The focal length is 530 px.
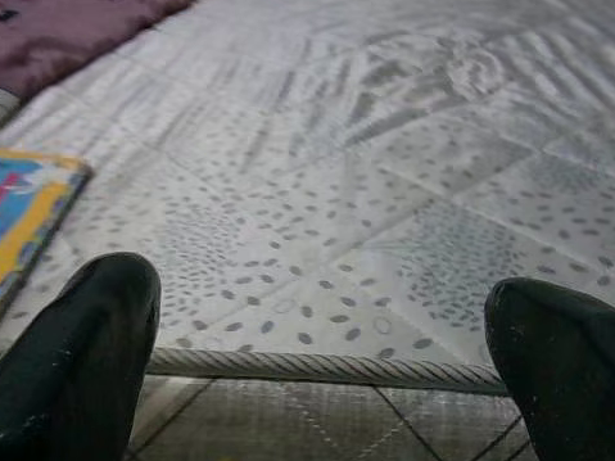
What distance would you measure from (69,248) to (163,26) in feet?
1.785

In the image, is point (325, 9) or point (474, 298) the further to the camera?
point (325, 9)

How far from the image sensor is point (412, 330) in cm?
24.1

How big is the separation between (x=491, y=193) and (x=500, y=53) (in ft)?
0.977

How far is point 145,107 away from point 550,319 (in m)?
0.483

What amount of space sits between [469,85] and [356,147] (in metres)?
0.162

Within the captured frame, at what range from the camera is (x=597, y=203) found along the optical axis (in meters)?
0.318

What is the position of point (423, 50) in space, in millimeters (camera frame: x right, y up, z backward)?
(126, 196, -589)

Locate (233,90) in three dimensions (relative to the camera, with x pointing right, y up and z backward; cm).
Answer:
(-7.4, 13.7, -52.3)

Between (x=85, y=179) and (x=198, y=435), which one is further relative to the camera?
(x=85, y=179)

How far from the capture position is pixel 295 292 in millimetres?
268

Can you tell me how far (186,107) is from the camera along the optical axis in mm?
496

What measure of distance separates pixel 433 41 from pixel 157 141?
35.4cm

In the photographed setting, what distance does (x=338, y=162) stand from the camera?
384 mm

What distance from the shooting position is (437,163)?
0.372 m

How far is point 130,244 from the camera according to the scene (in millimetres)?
314

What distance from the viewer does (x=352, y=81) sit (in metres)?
0.521

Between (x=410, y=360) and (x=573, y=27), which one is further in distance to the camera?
(x=573, y=27)

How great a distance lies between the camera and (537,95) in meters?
0.465

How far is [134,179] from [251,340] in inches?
7.81

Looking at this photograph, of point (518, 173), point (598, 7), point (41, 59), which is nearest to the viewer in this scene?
point (518, 173)

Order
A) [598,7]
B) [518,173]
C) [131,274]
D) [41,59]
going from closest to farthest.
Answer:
[131,274], [518,173], [41,59], [598,7]

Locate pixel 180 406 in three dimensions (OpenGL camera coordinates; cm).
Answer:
(-5.6, -7.8, -22.6)
